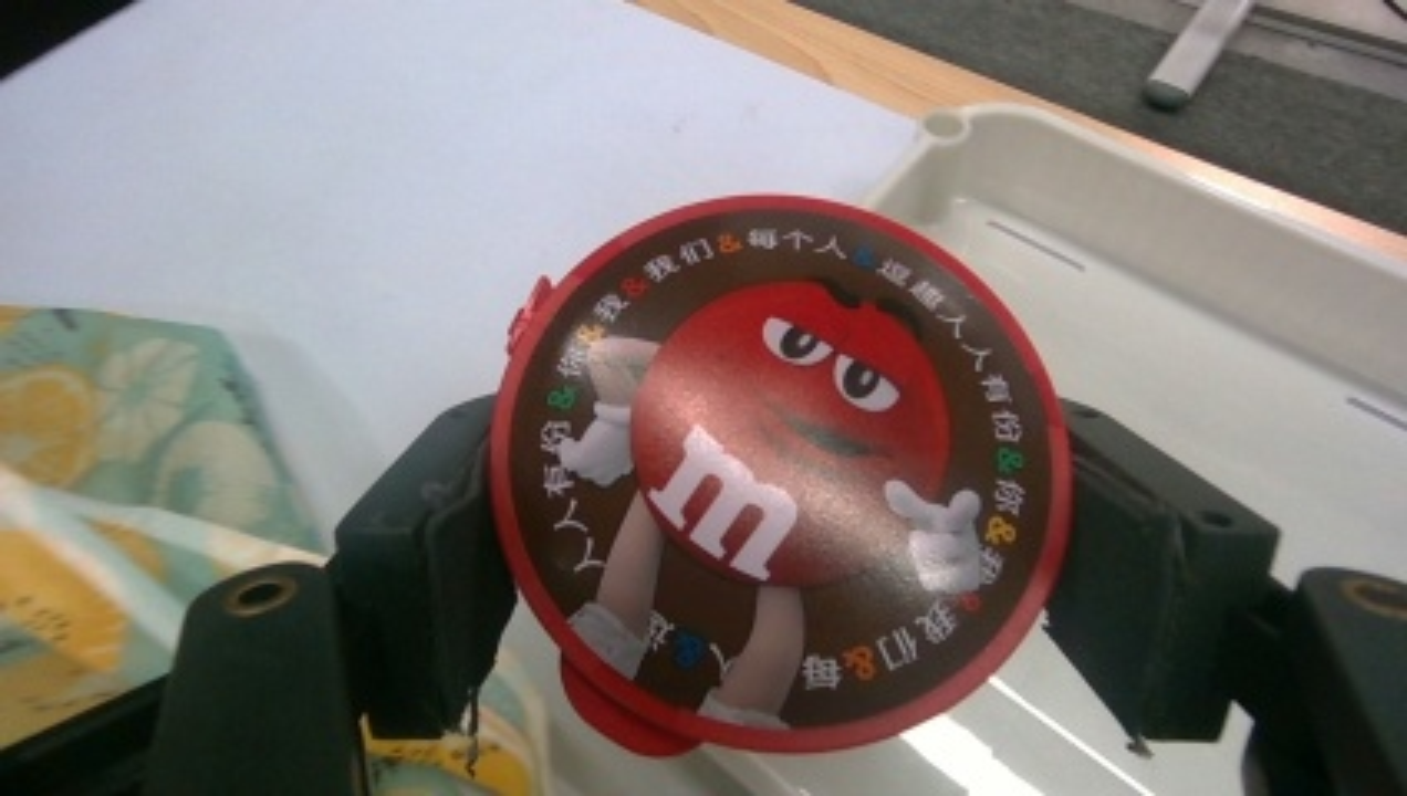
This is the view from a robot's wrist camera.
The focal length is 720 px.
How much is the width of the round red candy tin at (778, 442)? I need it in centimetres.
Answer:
That'd be about 6.3 cm.
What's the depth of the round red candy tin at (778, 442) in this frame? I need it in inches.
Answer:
3.1 in or so.
